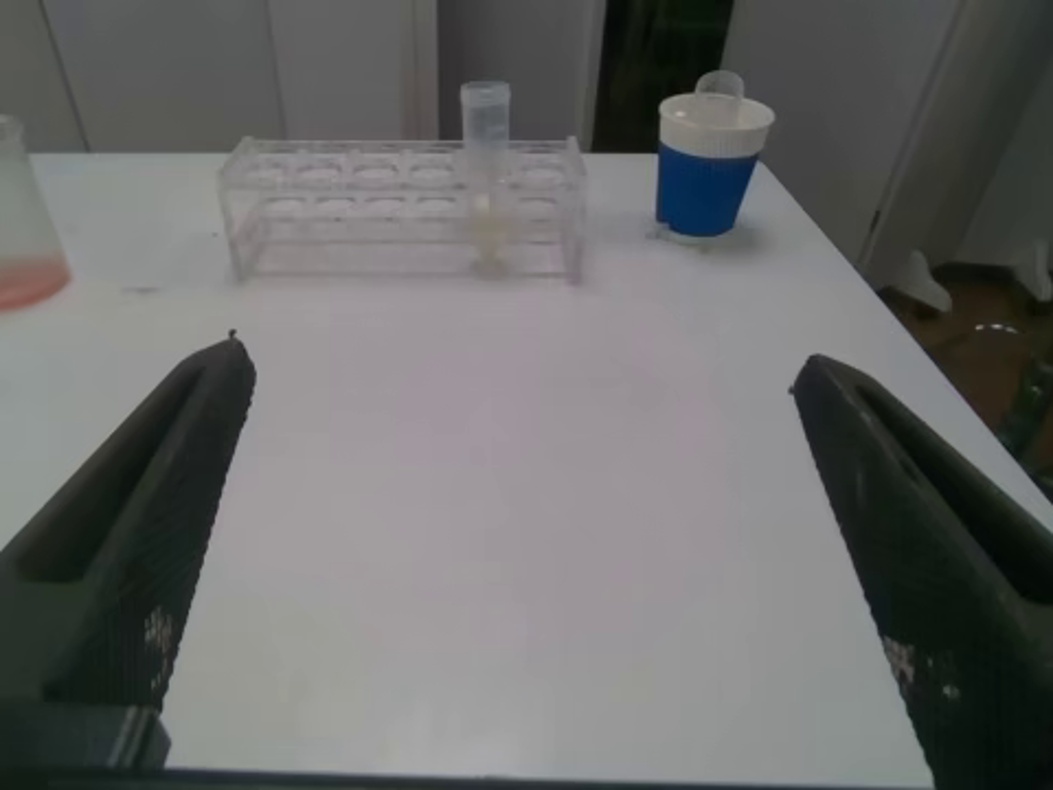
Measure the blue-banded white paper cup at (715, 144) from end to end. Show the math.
Physical size ≈ 11.4 cm
Edges: (710, 235), (719, 73)
Apparent size = sqrt((719 - 710)^2 + (235 - 73)^2) = 162 px
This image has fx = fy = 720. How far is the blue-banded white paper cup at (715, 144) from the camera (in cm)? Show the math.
Distance from the camera = focal length * physical size / apparent size = 720 * 11.4 / 162 = 50.7 cm
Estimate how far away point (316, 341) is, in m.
0.436
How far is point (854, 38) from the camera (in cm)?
137.3
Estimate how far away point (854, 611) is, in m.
0.287
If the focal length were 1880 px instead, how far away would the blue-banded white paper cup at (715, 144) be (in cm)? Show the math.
Distance from the camera = focal length * physical size / apparent size = 1880 * 11.4 / 162 = 132.3 cm
